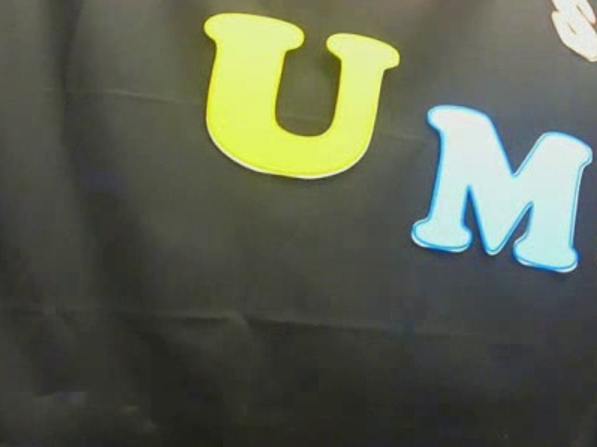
- Estimate how far from the lens the point at (340, 153) is.
- 84.6 cm
- Depth to the point at (18, 277), please.
- 65.2 cm
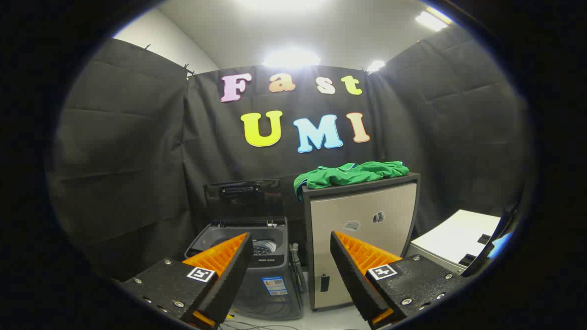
- Estimate how far from the lens the cabinet seen at (364, 229) is.
- 43.9 cm
- Depth to the washing machine seen at (256, 264), please.
- 43.3 cm
